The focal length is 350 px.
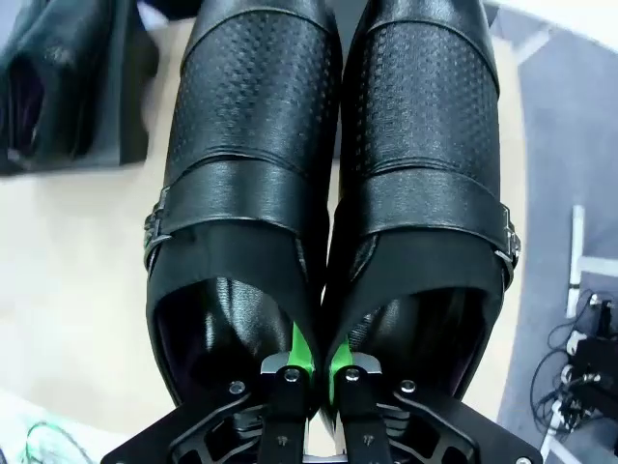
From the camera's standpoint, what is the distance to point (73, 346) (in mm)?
413

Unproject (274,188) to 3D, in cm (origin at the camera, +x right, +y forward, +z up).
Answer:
(-1.2, 11.8, 1.7)

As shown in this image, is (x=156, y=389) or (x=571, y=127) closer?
(x=156, y=389)

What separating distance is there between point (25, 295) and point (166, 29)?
45.5 centimetres

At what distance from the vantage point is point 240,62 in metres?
0.13

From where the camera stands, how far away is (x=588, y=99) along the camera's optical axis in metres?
1.18

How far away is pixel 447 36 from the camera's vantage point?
12.7 cm

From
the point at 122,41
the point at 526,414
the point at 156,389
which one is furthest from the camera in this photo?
the point at 526,414

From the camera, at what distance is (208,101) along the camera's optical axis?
0.418 ft

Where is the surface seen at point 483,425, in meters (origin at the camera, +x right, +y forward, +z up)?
(0.049, 0.080, -0.053)

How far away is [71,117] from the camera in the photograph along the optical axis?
296 mm

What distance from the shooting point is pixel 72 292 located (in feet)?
1.35

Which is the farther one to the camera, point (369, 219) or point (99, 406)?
point (99, 406)

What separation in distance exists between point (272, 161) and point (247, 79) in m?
0.04

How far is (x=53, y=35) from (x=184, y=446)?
1.268 ft

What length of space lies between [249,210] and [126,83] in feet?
1.10

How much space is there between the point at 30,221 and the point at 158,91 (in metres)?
0.28

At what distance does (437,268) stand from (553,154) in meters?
1.52

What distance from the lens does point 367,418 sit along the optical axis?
8.7 centimetres

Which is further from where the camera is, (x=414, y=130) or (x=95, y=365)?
(x=95, y=365)

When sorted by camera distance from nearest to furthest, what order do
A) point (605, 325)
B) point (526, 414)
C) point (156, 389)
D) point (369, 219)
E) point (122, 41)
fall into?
1. point (369, 219)
2. point (122, 41)
3. point (156, 389)
4. point (605, 325)
5. point (526, 414)

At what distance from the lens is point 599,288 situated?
3.932ft

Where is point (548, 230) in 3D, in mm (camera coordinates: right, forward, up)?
(991, 1213, 35)
